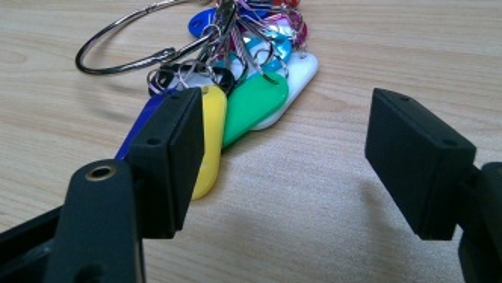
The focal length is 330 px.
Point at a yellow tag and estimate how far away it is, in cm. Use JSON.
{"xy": [213, 97], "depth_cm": 13.4}
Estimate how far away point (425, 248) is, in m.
0.100
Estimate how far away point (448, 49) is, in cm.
14.7
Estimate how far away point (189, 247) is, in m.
0.112
